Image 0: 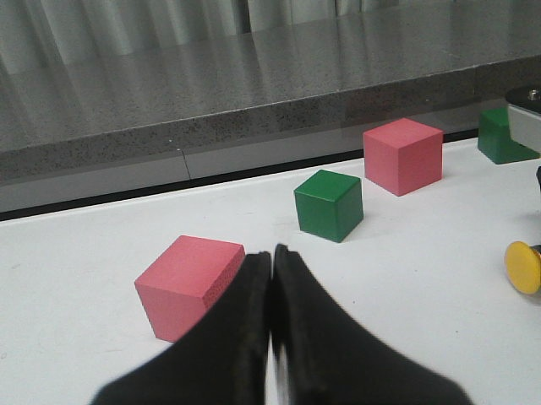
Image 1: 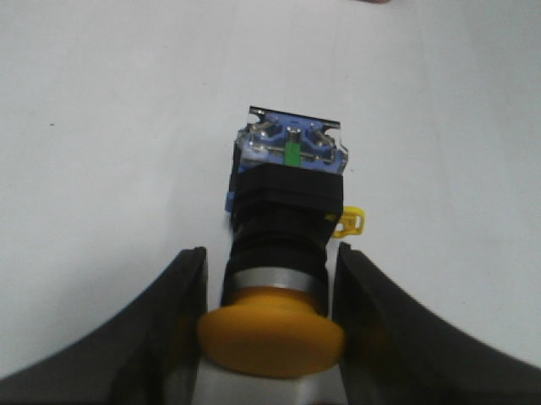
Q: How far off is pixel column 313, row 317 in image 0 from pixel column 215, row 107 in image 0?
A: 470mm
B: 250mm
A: A
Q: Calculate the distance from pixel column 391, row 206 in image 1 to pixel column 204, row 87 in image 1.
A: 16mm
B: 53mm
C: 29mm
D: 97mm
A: D
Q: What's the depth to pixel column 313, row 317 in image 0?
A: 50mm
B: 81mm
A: B
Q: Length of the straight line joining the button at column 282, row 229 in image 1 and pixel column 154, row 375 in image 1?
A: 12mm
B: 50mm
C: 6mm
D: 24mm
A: B
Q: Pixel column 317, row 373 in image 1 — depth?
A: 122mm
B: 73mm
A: A
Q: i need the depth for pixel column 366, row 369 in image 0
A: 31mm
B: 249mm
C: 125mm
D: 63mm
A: D
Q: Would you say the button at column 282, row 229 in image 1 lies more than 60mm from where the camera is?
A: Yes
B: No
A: A
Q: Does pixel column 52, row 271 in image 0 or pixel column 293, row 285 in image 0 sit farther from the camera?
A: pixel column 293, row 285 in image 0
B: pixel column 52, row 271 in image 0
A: B
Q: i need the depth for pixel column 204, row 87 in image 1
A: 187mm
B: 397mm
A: A
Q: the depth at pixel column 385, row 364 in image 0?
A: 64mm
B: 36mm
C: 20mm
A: A
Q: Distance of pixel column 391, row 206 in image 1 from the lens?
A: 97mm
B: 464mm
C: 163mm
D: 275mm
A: C
